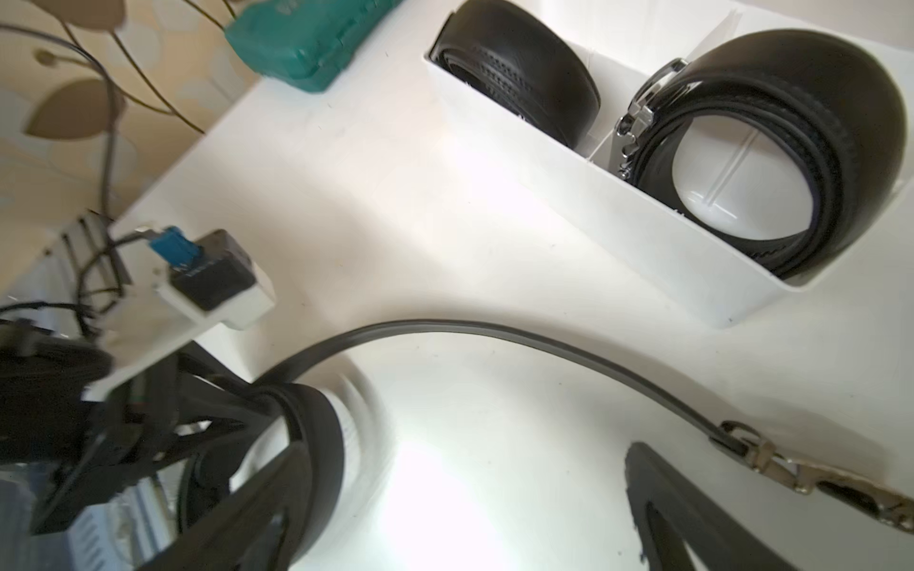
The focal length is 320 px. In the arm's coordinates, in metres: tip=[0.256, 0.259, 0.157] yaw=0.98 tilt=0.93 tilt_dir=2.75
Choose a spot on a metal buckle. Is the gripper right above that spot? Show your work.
Metal buckle: at (791, 477)
Going straight down, the gripper lands at: (514, 452)
Gap right in the image ≈ 0.155 m
Gap up in the image ≈ -0.010 m
Image right, in the arm's axes = (cos(yaw), sin(yaw)) = (cos(0.98), sin(0.98)) = (0.557, 0.830)
Image up, in the arm's axes = (-sin(yaw), cos(yaw)) = (-0.830, 0.557)
Move = gap right × image right + gap up × image up = 0.155 × (0.557, 0.830) + (-0.010) × (-0.830, 0.557) = (0.095, 0.123) m
Goal = tip + move = (0.256, 0.259) + (0.095, 0.123) = (0.351, 0.382) m
Distance to move = √(0.095² + 0.123²) = 0.155 m
Lined up (within 0.02 m)? 0.155 ≥ 0.02, so no
